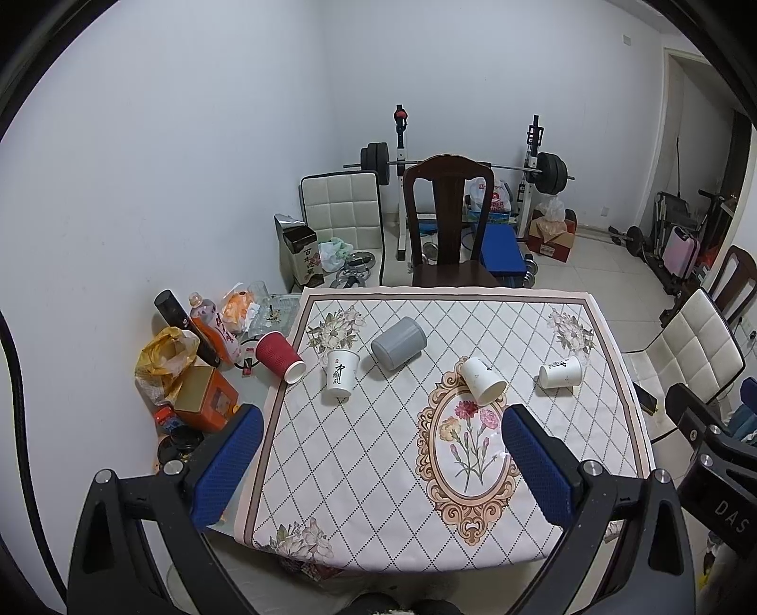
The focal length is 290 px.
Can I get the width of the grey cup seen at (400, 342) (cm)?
7.9 cm
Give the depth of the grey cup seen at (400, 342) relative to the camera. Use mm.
623 mm
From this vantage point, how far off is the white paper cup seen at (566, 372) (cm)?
53.9 cm
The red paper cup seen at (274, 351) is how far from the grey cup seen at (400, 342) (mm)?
288 mm
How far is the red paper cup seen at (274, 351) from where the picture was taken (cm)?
63.4 cm
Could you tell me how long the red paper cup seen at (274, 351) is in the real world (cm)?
13.1 cm
